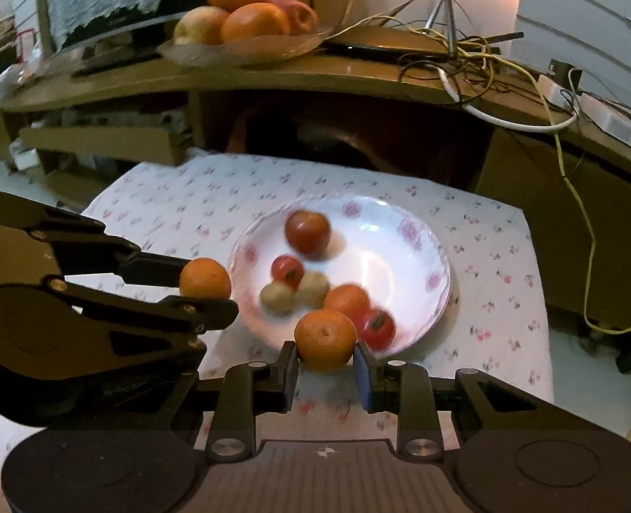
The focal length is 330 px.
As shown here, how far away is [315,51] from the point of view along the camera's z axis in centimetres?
43.3

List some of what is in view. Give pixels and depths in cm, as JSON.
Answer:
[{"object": "tablecloth", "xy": [495, 268], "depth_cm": 29.2}, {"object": "plate", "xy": [415, 232], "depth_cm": 29.1}]

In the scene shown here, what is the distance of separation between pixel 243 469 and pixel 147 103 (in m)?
0.592

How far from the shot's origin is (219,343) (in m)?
0.250

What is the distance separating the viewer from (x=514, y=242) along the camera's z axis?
0.317 meters

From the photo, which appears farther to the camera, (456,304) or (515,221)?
(515,221)

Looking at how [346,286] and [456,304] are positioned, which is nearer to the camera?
[346,286]

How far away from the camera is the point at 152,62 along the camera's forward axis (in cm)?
49.0

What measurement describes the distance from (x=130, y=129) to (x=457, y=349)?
529mm

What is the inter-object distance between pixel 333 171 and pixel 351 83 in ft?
0.386

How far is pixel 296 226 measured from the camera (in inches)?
11.13

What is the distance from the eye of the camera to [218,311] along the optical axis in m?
0.163

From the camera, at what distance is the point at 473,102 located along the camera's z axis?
0.996 ft

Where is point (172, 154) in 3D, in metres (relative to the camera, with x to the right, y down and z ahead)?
(-0.206, -0.148, 0.431)

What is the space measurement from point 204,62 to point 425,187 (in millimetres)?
320

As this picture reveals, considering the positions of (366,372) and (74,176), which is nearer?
(366,372)

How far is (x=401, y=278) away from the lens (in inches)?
10.93

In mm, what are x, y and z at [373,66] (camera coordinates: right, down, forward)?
(72, -243, 368)
